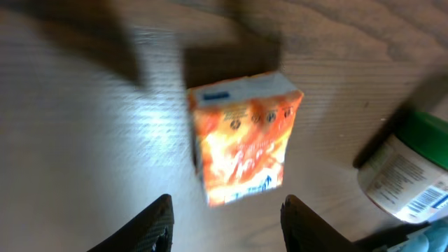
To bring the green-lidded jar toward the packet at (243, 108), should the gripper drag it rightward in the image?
no
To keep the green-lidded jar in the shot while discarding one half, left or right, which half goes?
left
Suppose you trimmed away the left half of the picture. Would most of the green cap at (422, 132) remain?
yes
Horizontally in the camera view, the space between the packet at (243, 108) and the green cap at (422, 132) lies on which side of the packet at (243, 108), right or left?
right
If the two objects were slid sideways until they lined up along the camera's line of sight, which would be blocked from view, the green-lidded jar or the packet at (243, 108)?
the green-lidded jar
